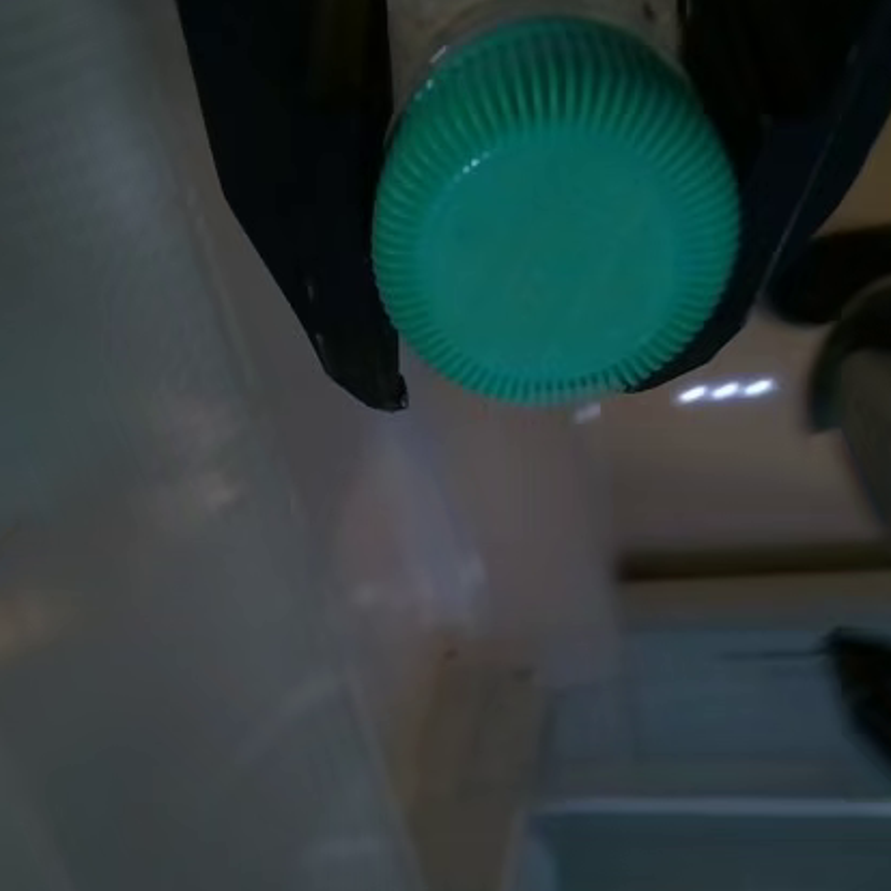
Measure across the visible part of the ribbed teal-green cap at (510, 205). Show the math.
Real size ≈ 3.0 cm
Endpoints: (375, 205), (739, 205)
Apparent size = 739 − 375 = 364 px
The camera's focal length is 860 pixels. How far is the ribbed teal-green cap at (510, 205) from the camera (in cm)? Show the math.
Depth = focal length × real size ÷ apparent size = 860 × 3.0 ÷ 364 = 7.1 cm
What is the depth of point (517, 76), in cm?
6.5
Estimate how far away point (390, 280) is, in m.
0.072
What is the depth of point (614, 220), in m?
0.067
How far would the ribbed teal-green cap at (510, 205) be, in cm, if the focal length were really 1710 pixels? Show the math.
Depth = focal length × real size ÷ apparent size = 1710 × 3.0 ÷ 364 = 14.1 cm
